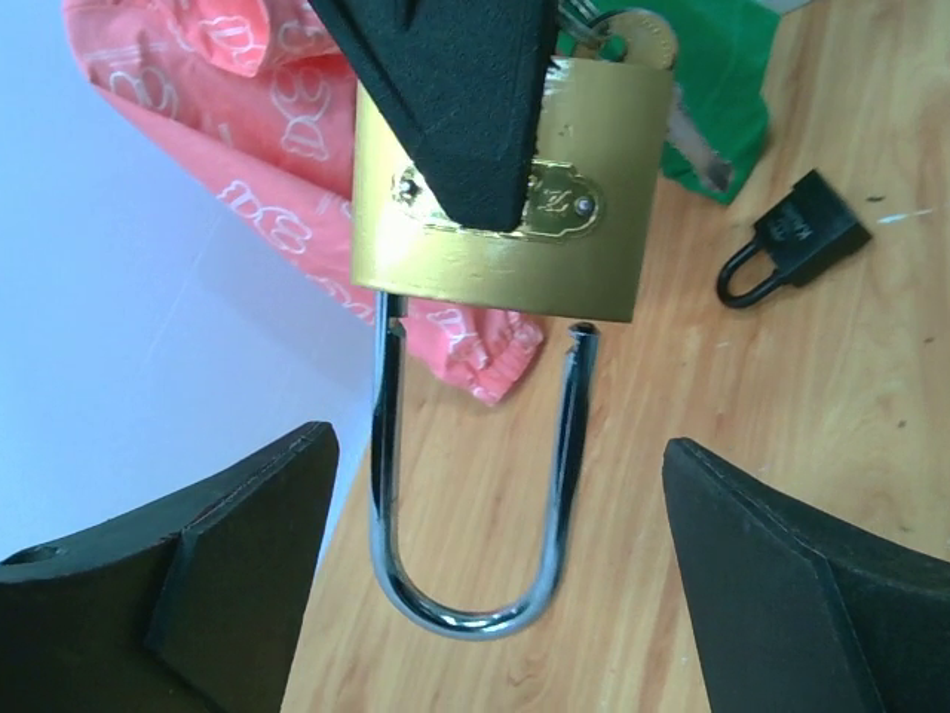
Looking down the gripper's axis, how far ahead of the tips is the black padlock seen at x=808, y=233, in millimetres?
204

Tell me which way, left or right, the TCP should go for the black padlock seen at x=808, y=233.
right

